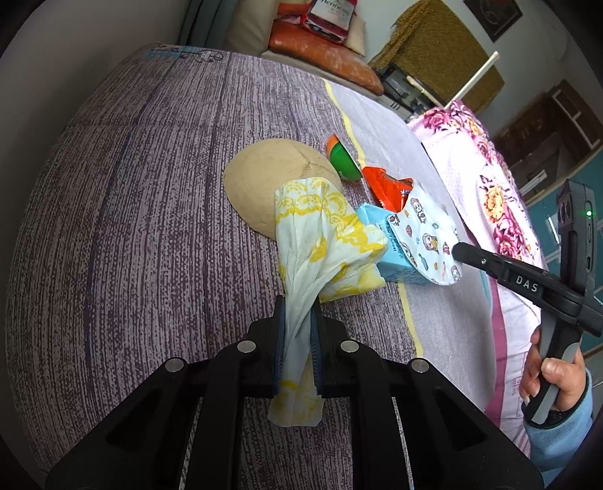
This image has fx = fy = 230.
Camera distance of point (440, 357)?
About 19.0 centimetres.
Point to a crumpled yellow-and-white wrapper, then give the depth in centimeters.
(320, 234), 12.3 centimetres
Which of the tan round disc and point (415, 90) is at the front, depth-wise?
The tan round disc is closest.
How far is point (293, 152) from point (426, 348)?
About 21.7 centimetres apart.
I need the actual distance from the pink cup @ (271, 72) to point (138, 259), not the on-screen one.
No pink cup in view, so I can't say.
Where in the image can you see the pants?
The camera can't see the pants from here.
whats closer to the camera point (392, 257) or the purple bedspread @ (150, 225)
The closer one is the purple bedspread @ (150, 225).
